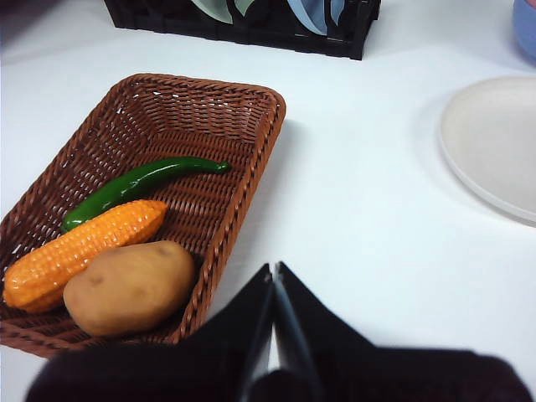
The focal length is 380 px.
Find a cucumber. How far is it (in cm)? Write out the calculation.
Pixel: (138, 187)
Edges: (68, 212), (208, 159)
Span in pixels = √((208 - 68)² + (212 - 159)²) = 150 px
Actual span ≈ 13.7 cm
Distance = focal length · actual span / span in pixels = 380 · 13.7 / 150 = 34.7 cm
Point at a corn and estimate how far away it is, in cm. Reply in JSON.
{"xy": [85, 249], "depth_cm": 29.7}
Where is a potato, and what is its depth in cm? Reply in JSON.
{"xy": [130, 287], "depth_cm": 26.3}
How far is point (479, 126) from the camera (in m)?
0.422
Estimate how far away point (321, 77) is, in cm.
51.2
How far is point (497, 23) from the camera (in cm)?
55.5
